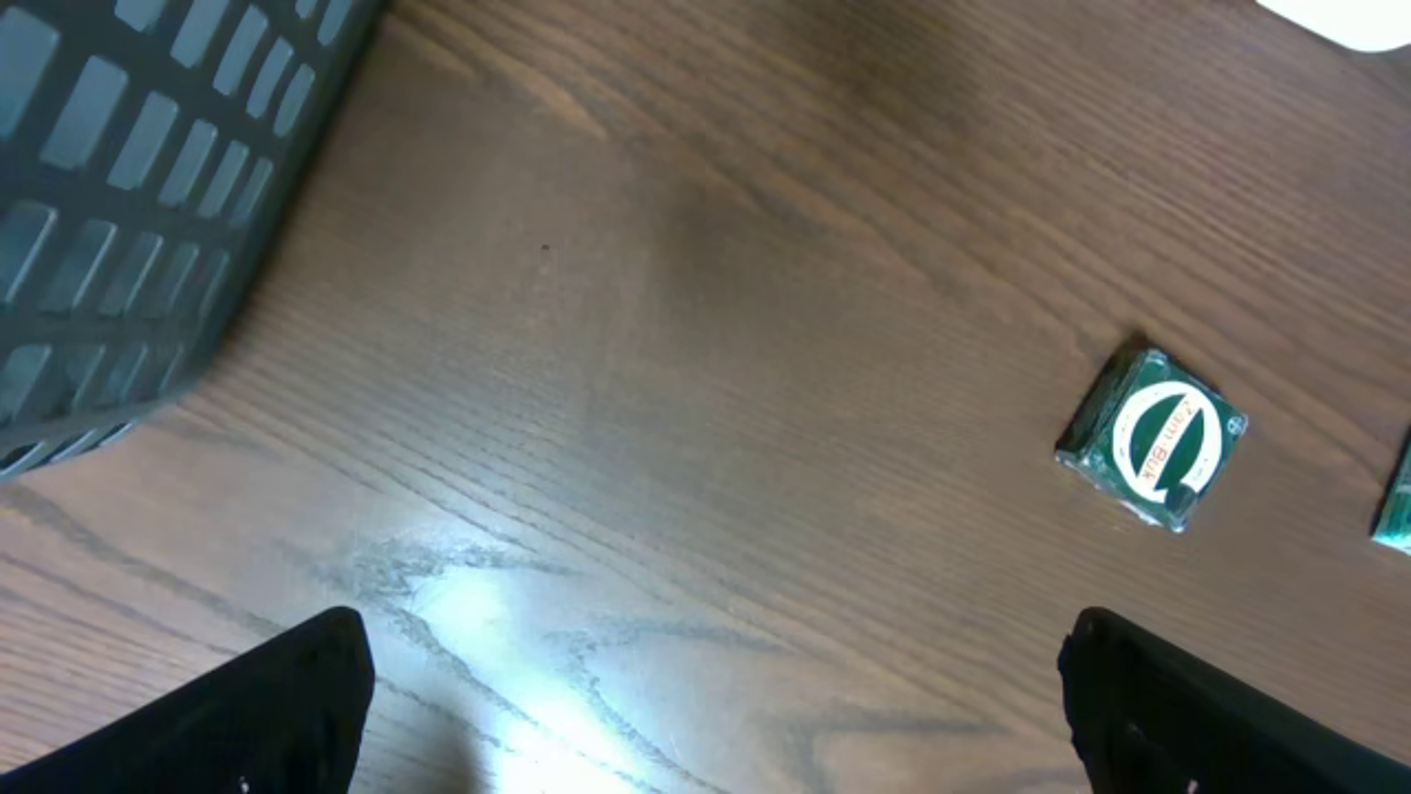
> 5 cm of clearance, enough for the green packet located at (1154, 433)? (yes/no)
no
